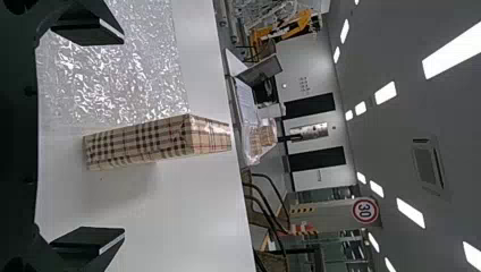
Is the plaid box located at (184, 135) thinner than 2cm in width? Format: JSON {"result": false}
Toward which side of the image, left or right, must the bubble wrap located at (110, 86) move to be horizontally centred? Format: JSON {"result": "right"}
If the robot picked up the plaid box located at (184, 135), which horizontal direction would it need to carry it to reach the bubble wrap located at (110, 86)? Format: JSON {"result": "left"}
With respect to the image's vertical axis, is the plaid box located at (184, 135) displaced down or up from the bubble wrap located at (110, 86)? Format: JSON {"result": "down"}
